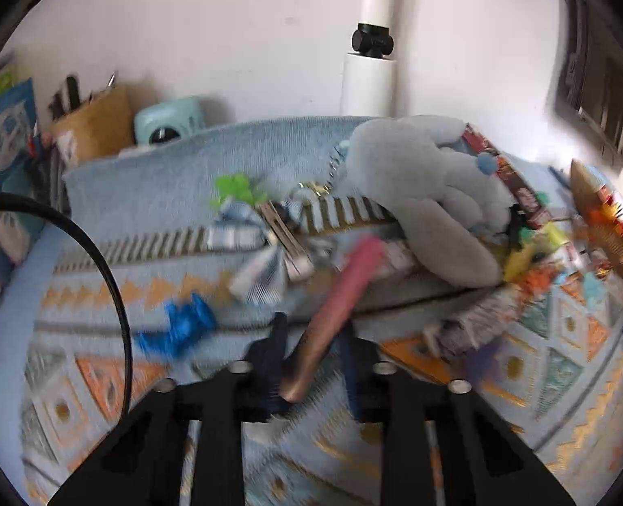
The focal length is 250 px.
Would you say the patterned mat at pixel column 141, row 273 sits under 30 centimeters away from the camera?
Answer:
Yep
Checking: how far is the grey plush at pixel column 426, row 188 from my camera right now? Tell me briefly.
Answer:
The camera is 13.2 centimeters from the grey plush at pixel column 426, row 188.
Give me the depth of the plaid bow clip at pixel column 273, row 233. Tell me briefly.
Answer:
I'd say 15.7 centimeters.
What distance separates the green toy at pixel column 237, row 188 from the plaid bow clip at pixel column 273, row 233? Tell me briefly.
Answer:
About 5.2 centimeters, straight-line.
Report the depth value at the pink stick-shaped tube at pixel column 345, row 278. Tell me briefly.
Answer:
Close to 11.9 centimeters.
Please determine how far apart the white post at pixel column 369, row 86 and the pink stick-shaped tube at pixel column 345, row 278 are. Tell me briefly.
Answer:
Roughly 16.4 centimeters in a straight line.
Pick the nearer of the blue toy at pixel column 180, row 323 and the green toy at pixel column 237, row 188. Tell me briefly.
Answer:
Going with the blue toy.
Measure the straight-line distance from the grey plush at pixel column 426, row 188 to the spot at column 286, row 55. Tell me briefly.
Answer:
Close to 20.7 centimeters.
